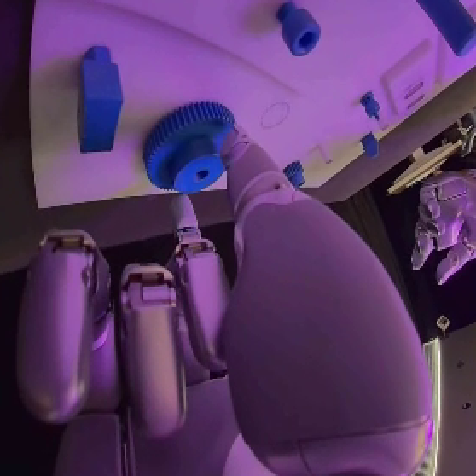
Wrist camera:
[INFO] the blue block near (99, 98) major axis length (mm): 31
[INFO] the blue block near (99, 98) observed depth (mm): 57
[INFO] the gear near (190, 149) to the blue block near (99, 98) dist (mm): 63
